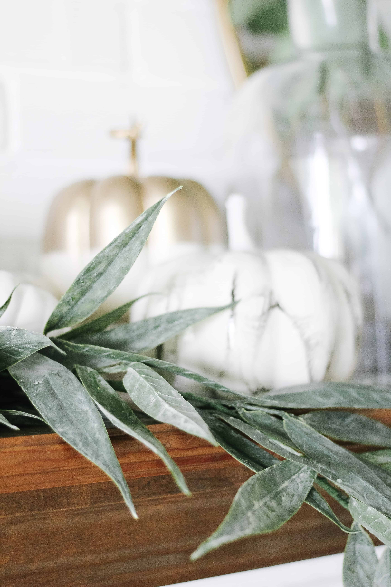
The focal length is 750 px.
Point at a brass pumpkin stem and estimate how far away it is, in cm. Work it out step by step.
Position in the image: (132, 145)
Edges: (127, 128), (135, 176)
Apparent span = √((135 - 127)² + (176 - 128)²) = 49 px
Real span ≈ 3.5 cm
Distance from the camera = focal length · real span / apparent span = 750 · 3.5 / 49 = 53.6 cm
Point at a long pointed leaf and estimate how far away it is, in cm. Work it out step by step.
Position in the image: (124, 361)
Edges: (57, 345), (242, 396)
Apparent span = √((242 - 57)² + (396 - 345)²) = 192 px
Real span ≈ 8.7 cm
Distance from the camera = focal length · real span / apparent span = 750 · 8.7 / 192 = 34.0 cm
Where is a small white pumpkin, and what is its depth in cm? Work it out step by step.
Position in the image: (264, 319)
Edges: (135, 304), (360, 329)
Apparent span = √((360 - 135)² + (329 - 304)²) = 226 px
Real span ≈ 11.5 cm
Distance from the camera = focal length · real span / apparent span = 750 · 11.5 / 226 = 38.2 cm
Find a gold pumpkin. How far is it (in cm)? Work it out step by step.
Position in the image: (115, 213)
Edges: (44, 241), (213, 202)
Apparent span = √((213 - 44)² + (241 - 202)²) = 173 px
Real span ≈ 11.2 cm
Distance from the camera = focal length · real span / apparent span = 750 · 11.2 / 173 = 48.6 cm
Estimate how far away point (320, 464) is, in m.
0.312
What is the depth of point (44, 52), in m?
0.611
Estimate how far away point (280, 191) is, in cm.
60.4
